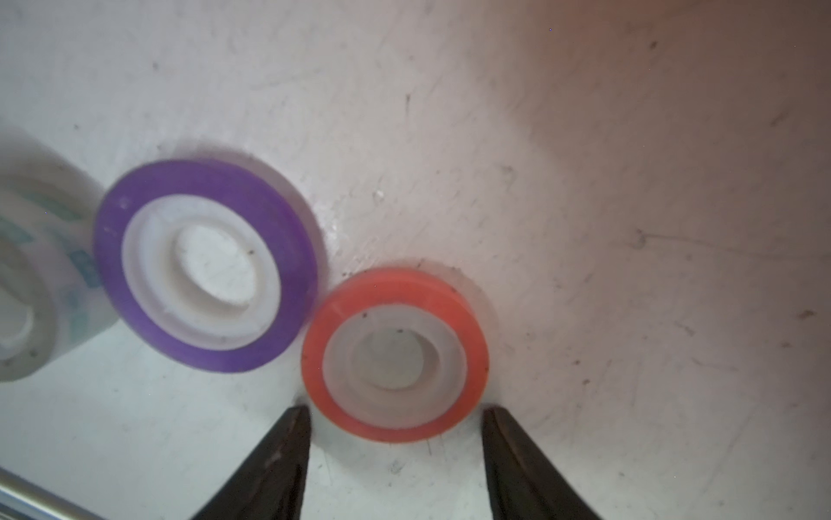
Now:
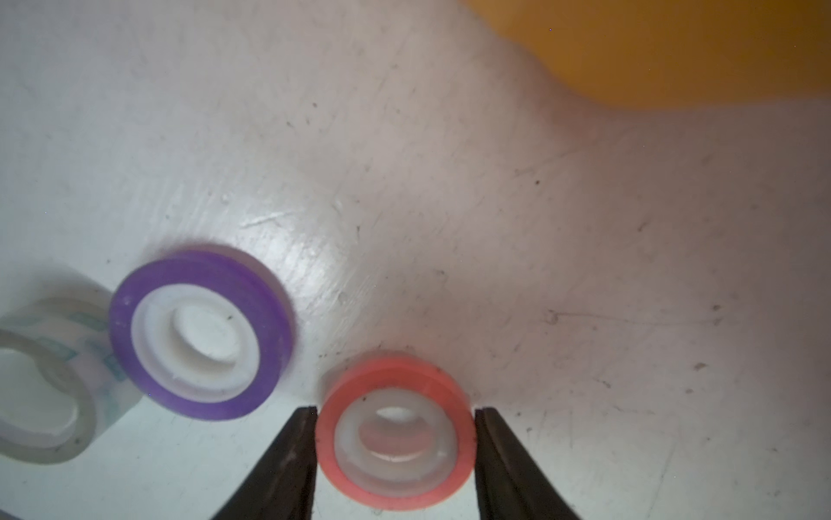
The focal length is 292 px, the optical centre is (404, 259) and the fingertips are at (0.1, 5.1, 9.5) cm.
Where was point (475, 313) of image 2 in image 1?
[543, 228]
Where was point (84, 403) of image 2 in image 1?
[41, 303]
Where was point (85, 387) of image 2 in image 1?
[43, 281]
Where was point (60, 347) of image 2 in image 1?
[10, 226]
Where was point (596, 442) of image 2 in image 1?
[662, 401]
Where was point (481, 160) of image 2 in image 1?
[582, 7]
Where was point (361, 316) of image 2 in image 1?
[399, 224]
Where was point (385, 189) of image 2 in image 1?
[450, 41]
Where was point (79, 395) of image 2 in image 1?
[34, 293]
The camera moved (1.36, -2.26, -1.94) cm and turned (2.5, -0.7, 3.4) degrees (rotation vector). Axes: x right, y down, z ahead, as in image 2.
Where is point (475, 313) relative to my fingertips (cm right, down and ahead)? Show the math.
Same point in image 1: (543, 228)
Lens distortion: small
With the camera's turn undone = (543, 228) rotated by (-2.5, 0.7, -3.4) degrees = (545, 232)
Disparity in y = 232 - 313 = -81 px
Pixels from centre = 232 - 259 = -27 px
Depth = (focal length × move down - pixels from centre × move ahead) / disparity = (292 × (-2.26) - (-27) × (-1.94)) / (-81) = (-659.92 - 52.38) / (-81) = -712.3 / (-81) = 8.8 cm
Right of the camera = (x - centre x) × depth / focal length = (475 - 404) × 8.8 / 292 = 2.1 cm
Down from the camera = (y - centre y) × depth / focal length = (313 - 259) × 8.8 / 292 = 1.6 cm
Offset = (right, down, depth) - fingertips = (2.1, 1.6, 8.8) - (0.1, 5.1, 9.5) = (2.0, -3.5, -0.7) cm
Between the fingers? no
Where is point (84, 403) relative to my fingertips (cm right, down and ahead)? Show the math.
Same point in image 1: (41, 303)
Lens distortion: small, but non-square pixels can throw off triangulation
Estimated depth ≈ 8.7 cm
Right of the camera ≈ -9.6 cm
Down from the camera ≈ 4.0 cm
Offset = (right, down, depth) - fingertips = (-9.6, 4.0, 8.7) - (0.1, 5.1, 9.5) = (-9.7, -1.1, -0.8) cm
Between the fingers? no
